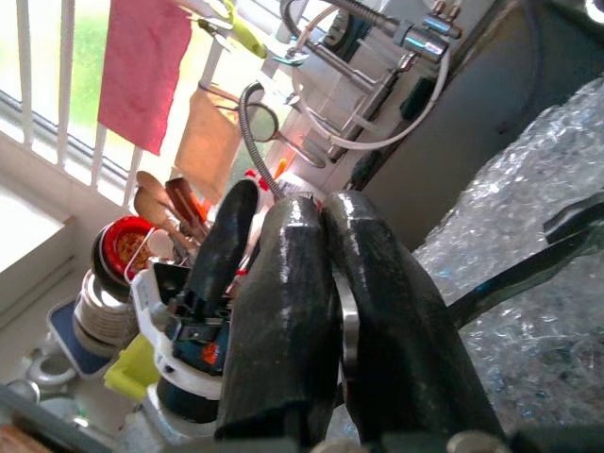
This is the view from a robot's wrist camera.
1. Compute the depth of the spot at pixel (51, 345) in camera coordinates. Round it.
102 cm
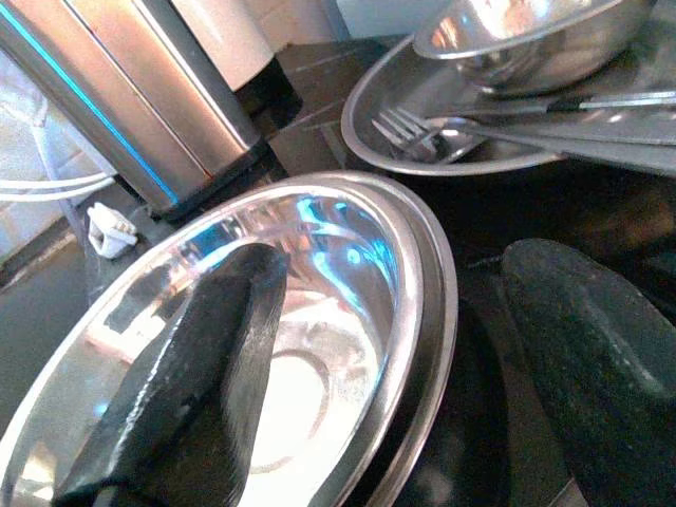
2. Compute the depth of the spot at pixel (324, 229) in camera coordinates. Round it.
15 cm
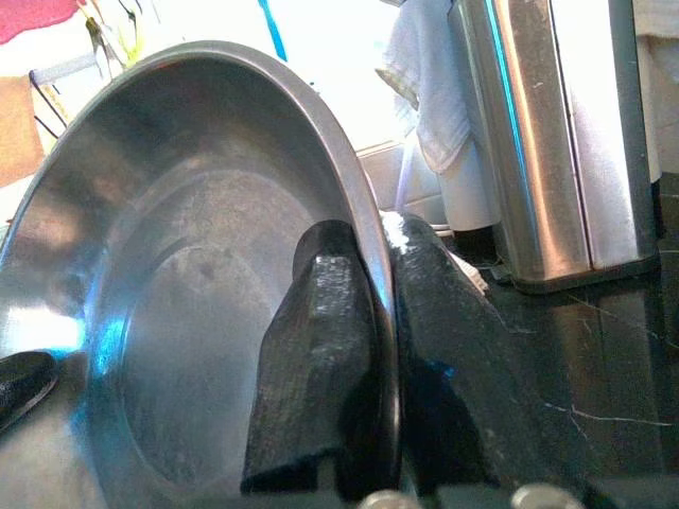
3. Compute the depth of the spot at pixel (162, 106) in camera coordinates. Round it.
14 cm
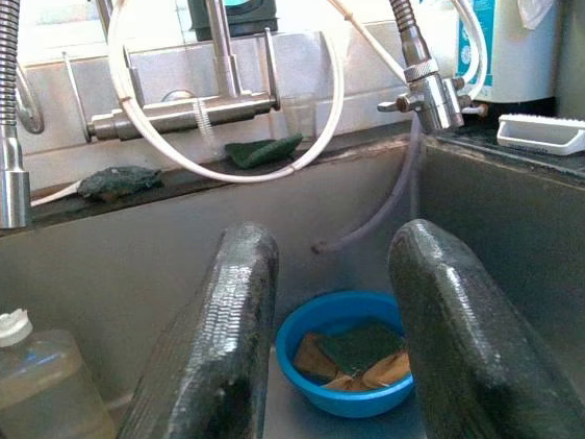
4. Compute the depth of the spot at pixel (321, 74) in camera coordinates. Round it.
47 cm
